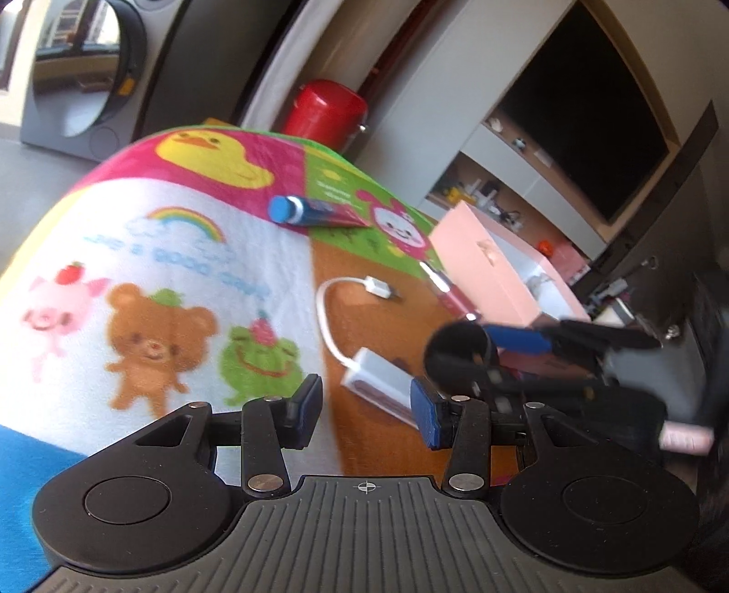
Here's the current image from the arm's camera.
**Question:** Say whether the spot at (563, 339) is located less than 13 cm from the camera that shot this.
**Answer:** No.

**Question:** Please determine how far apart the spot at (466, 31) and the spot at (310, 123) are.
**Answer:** The distance is about 104.7 cm.

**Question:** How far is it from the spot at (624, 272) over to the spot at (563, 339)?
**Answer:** It's about 395.4 cm.

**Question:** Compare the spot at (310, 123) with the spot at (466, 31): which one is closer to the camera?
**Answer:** The spot at (310, 123) is in front.

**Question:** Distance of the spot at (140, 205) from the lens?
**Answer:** 19.4 cm, roughly.

